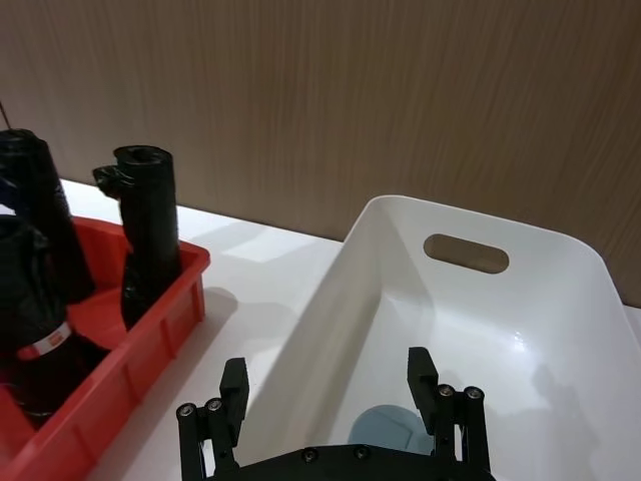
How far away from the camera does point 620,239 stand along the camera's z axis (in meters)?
0.412

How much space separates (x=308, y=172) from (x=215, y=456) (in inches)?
15.02

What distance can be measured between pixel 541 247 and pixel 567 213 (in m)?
0.101

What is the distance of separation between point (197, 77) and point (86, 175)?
25.8 centimetres

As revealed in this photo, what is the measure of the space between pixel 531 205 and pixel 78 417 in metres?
0.439

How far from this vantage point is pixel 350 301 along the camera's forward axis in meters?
0.356

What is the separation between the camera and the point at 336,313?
0.314m

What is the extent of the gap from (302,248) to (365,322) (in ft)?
0.464

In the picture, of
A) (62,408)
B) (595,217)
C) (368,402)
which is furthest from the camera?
(595,217)

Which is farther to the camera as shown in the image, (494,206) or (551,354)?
(494,206)

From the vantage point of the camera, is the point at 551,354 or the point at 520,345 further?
the point at 520,345

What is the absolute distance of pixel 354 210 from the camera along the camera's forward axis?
0.487 m

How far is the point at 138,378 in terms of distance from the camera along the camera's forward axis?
293 millimetres

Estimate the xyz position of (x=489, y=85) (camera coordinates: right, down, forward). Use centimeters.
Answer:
(16.2, -14.8, 37.2)

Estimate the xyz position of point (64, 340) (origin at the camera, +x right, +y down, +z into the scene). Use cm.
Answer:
(-15.8, 6.1, 24.2)

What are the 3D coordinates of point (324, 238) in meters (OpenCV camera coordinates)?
(0.007, -0.003, 0.513)

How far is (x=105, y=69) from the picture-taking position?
1.556 ft

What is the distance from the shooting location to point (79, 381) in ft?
0.856

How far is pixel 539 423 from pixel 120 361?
316 millimetres

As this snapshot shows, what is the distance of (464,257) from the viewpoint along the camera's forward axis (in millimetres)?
473

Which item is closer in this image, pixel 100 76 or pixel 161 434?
pixel 161 434

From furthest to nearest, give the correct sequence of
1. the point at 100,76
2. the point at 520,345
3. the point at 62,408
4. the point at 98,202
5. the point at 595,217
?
1. the point at 98,202
2. the point at 100,76
3. the point at 595,217
4. the point at 520,345
5. the point at 62,408

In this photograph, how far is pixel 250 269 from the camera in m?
0.454
